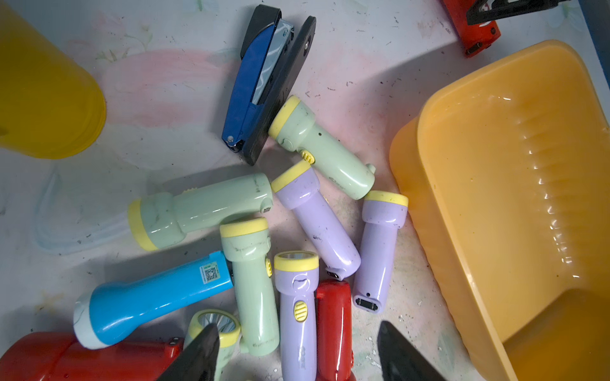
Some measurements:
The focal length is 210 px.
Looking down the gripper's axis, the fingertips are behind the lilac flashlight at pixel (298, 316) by 2.8 in.
